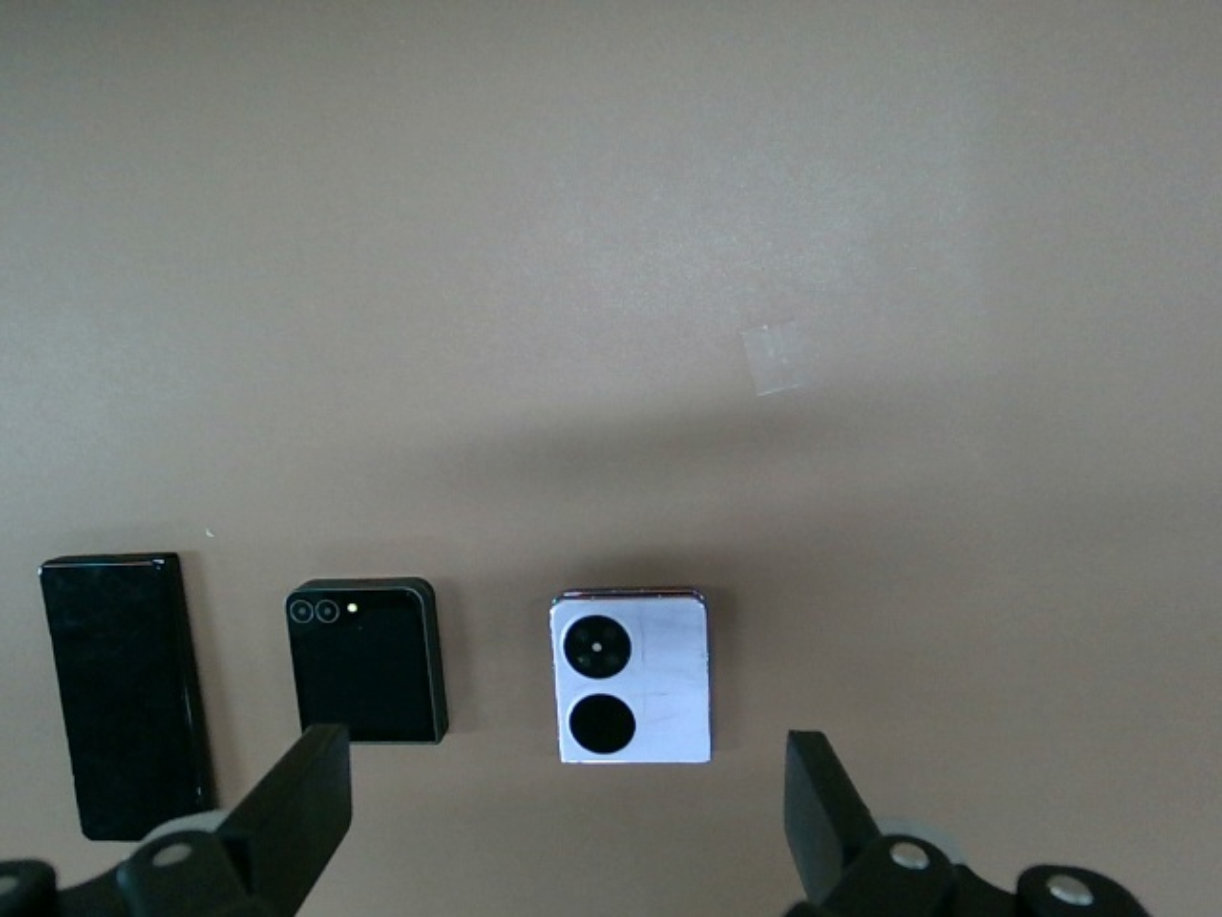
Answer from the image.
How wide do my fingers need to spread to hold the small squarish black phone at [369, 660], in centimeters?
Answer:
around 7.4 centimeters
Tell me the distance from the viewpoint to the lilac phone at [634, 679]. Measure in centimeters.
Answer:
around 35.1 centimeters
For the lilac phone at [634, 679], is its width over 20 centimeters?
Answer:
no
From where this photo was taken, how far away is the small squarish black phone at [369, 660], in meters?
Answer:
around 0.363 meters
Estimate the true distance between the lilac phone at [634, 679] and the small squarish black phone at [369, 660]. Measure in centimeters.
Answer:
around 13.1 centimeters
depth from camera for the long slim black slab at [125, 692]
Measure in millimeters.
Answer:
around 384 millimeters
